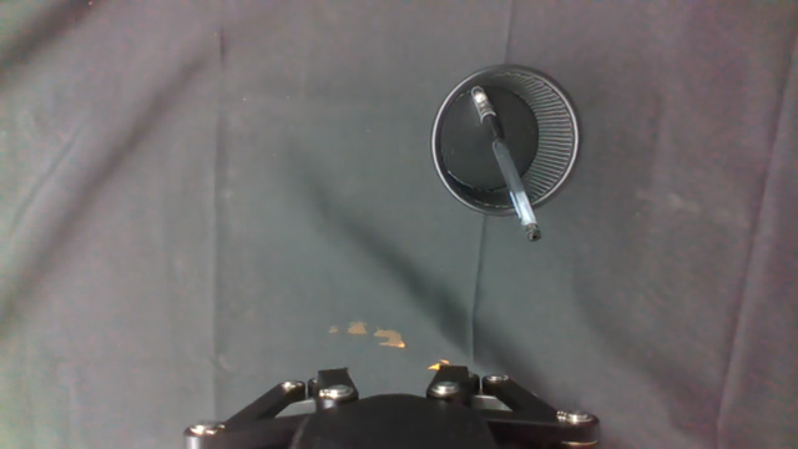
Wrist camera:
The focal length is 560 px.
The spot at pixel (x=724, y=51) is 0mm above the table.
